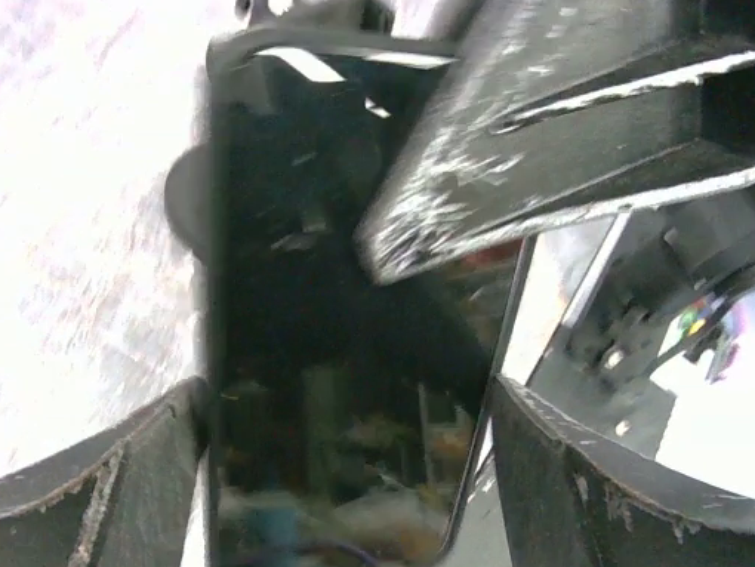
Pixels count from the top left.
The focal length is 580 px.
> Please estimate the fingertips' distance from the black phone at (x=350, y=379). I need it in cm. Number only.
1.3
